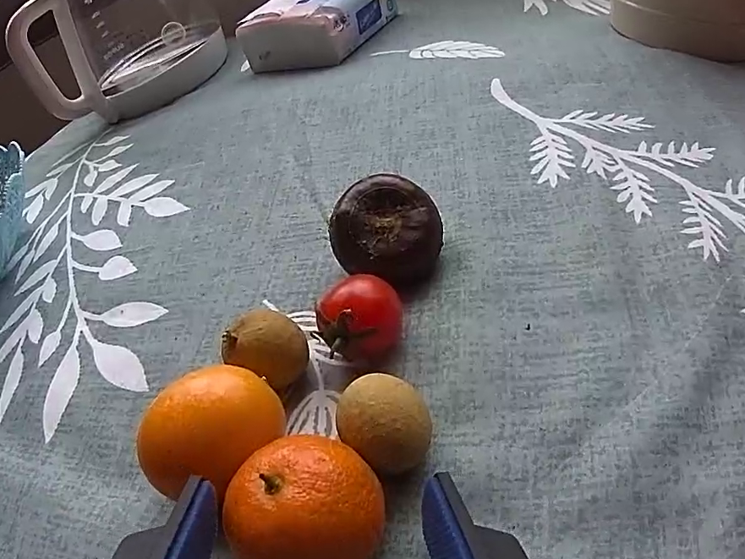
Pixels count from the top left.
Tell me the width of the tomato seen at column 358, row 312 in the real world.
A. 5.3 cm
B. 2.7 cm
B
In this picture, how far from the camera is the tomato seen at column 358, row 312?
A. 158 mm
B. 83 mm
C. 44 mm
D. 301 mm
A
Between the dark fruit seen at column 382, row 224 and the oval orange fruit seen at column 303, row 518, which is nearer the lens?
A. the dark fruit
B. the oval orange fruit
B
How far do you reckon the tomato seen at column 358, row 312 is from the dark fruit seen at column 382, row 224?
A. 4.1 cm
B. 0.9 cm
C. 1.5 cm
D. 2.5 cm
A
